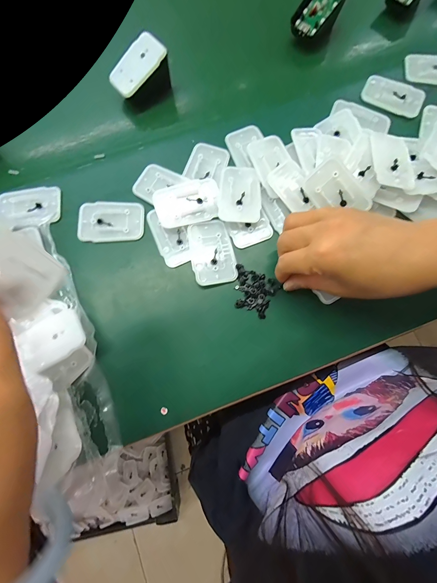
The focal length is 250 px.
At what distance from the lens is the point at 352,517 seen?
13.9 cm

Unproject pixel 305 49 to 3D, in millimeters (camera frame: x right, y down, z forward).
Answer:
(117, -325, 340)

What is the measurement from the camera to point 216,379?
0.957ft

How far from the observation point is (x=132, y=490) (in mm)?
800

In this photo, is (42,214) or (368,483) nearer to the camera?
(368,483)

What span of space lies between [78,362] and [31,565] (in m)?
0.14

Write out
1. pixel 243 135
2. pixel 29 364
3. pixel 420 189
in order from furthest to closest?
1. pixel 243 135
2. pixel 420 189
3. pixel 29 364

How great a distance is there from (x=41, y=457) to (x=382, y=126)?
46.5cm

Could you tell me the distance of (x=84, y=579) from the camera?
76.6 cm

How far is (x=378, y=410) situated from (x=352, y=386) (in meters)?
0.07

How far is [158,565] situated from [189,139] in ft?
4.16

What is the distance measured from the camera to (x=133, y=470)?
2.658ft

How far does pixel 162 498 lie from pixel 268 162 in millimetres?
992

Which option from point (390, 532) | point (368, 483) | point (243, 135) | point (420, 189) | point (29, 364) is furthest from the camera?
point (243, 135)

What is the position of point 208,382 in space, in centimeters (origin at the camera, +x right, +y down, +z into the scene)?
(-1.1, 10.3, 28.7)

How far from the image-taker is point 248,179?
27.4cm

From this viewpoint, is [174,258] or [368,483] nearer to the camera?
[368,483]

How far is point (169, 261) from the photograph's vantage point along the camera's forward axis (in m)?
0.27

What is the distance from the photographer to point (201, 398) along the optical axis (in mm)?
275

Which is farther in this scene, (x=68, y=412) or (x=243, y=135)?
(x=243, y=135)

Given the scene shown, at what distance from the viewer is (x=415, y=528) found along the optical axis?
4.87 inches

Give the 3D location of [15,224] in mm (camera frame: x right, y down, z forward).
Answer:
(-213, -70, 266)

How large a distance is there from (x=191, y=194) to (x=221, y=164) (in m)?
0.05
